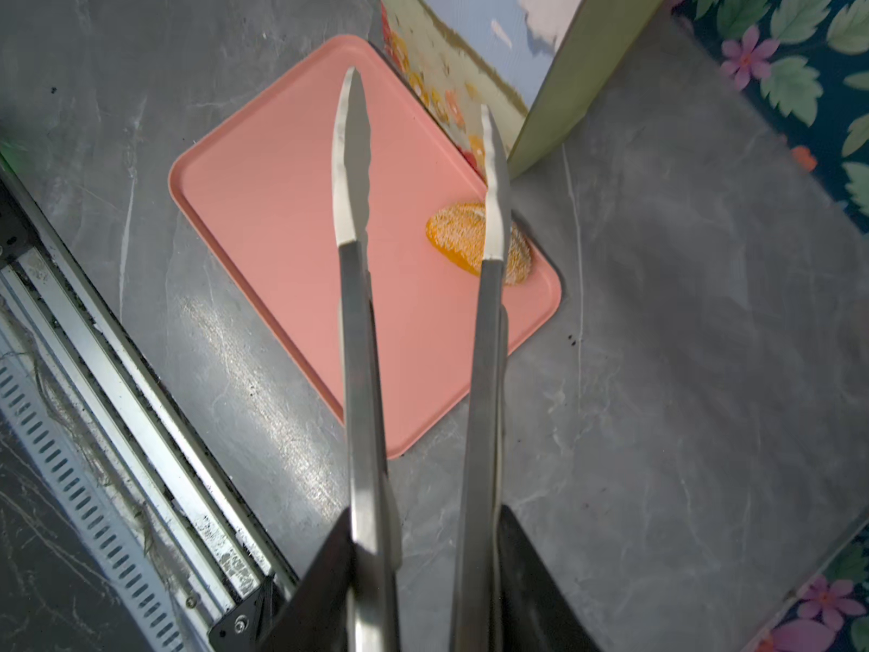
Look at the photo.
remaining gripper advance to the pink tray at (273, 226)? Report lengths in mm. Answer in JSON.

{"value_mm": 343}

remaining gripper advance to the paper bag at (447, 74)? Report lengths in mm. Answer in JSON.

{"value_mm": 335}

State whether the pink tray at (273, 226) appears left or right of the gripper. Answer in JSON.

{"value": "left"}

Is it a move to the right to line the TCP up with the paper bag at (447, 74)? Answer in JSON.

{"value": true}

